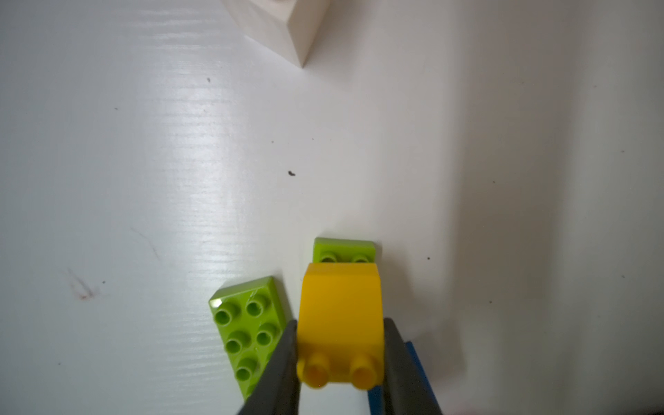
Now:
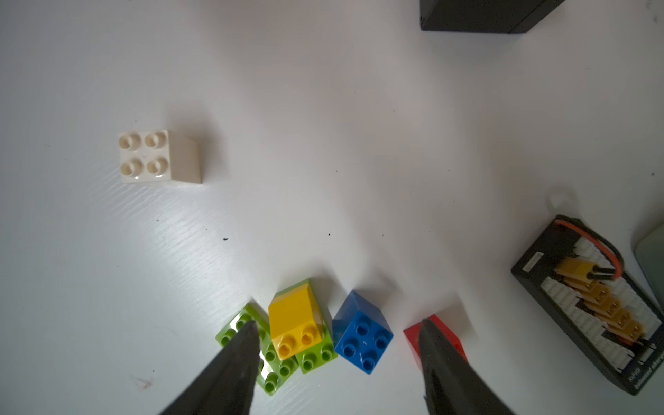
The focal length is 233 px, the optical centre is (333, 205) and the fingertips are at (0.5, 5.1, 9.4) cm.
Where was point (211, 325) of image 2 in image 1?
[210, 273]
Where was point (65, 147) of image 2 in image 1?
out of view
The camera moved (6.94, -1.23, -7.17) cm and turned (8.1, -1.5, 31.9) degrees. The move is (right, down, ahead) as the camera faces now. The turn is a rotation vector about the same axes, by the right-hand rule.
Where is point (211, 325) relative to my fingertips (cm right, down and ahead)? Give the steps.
Match in image 1: (210, 273)
Lens distortion: small
Corrected for the turn = (210, 273) rotated by (-8.1, 1.5, -31.9) degrees = (276, 366)
Parallax in x = 276 - 211 = 65 px
Pixels from centre = 276 - 333 = -57 px
Depth = (focal length * move right - pixels from centre * move ahead) / parallax = (233 * 6.94 - (-57) * (-7.17)) / 65 = (1617.02 - 408.69) / 65 = 1208.33 / 65 = 18.6 cm
Right of the camera ~ -9.8 cm
Down from the camera ~ 9.0 cm
From the fingertips = (right, down, depth) - fingertips = (-9.8, 9.0, 18.6) - (0.5, 5.1, 9.4) = (-10.3, 3.9, 9.2) cm
Between the fingers? no
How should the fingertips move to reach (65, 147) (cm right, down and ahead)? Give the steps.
Match in image 1: out of view, so can't triangulate
Depth ~ 17.7 cm
Right of the camera ~ -20.4 cm
Down from the camera ~ -4.1 cm
From the fingertips = (right, down, depth) - fingertips = (-20.4, -4.1, 17.7) - (0.5, 5.1, 9.4) = (-20.9, -9.2, 8.3) cm
Between the fingers? no
